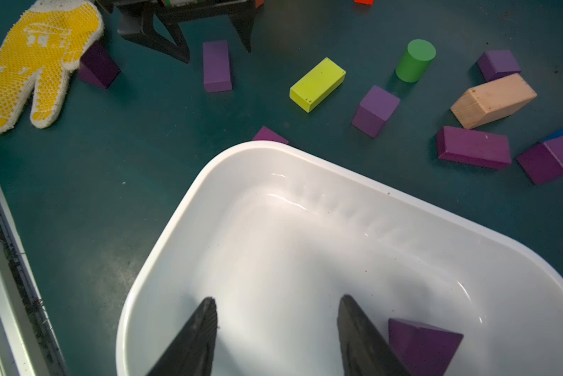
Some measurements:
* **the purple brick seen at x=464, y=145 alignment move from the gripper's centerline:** 188 millimeters to the right / 10 millimeters up
